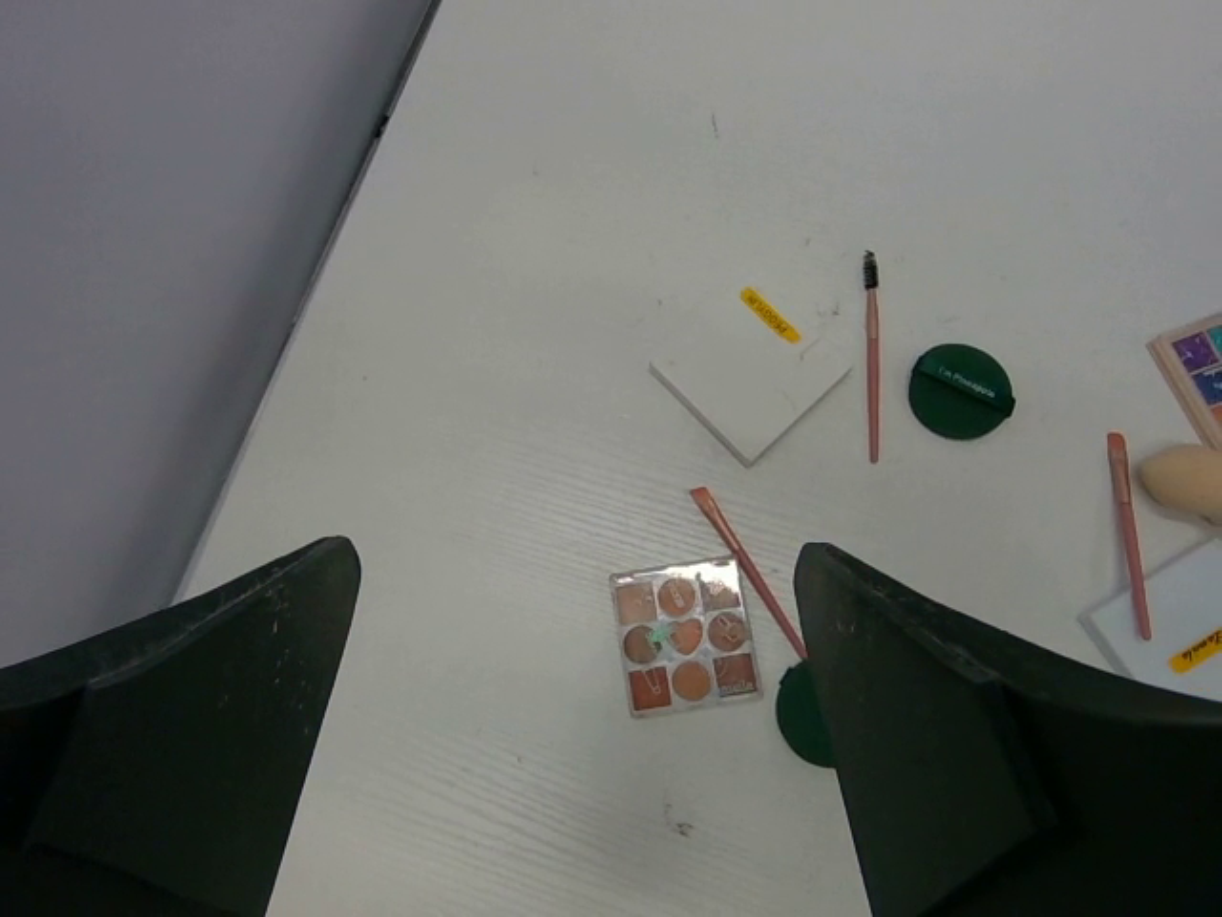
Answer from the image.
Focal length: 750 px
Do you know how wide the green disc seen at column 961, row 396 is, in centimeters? It's about 5 centimeters across.
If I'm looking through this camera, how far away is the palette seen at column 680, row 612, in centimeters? It's 37 centimeters away.
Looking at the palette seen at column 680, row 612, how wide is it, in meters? I'd put it at 0.06 meters.
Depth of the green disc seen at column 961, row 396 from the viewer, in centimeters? The camera is 38 centimeters from the green disc seen at column 961, row 396.
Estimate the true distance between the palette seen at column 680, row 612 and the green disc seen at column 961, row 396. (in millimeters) Roughly 181 millimeters.
